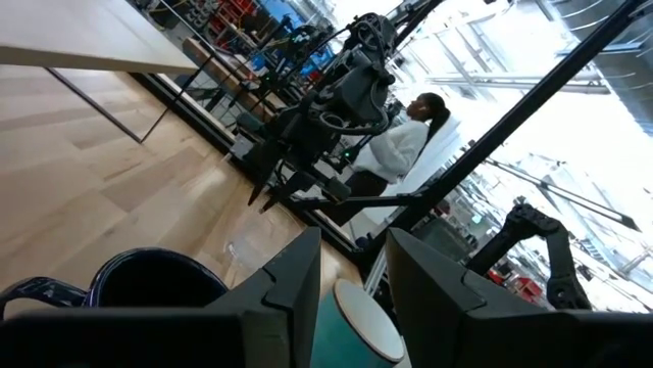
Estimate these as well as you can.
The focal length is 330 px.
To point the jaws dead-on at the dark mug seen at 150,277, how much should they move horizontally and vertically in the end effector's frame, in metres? Left 0.132 metres / down 0.079 metres
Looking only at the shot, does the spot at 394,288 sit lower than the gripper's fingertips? Yes
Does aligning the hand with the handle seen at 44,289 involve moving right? No
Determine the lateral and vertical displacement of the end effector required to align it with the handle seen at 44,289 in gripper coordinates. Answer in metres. Left 0.162 metres / down 0.055 metres
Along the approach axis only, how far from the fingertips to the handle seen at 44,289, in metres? Approx. 0.048 metres
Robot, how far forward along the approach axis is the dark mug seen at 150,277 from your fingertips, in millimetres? Approx. 92 millimetres
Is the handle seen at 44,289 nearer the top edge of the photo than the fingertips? No
